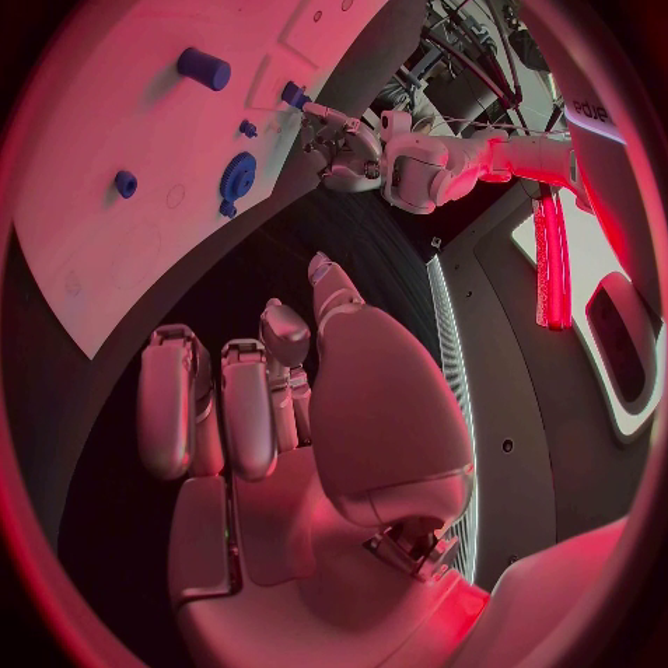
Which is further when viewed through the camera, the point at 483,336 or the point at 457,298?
the point at 457,298

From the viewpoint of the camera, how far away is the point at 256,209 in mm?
372

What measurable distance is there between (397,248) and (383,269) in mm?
702

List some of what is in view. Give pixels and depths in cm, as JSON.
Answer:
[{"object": "disc", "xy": [238, 177], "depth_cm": 19.4}]

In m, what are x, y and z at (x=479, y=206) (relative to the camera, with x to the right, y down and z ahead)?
(2.305, -1.603, 2.212)

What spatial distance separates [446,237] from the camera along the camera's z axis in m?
2.475

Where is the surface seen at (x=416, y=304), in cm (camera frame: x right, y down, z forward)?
(82.9, -23.6, 178.7)

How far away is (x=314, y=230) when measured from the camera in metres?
1.022

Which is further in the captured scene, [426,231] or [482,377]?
[426,231]

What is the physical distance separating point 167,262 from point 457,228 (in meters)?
3.322

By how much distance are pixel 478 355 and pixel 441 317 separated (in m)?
0.643

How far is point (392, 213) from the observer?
8.081 feet

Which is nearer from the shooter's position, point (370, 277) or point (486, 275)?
point (370, 277)

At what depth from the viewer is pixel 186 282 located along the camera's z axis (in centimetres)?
27.0

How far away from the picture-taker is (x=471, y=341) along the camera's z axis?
153.5cm

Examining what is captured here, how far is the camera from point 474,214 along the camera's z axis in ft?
7.479

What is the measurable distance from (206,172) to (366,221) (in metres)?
1.750

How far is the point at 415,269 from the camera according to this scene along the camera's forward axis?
2.247m
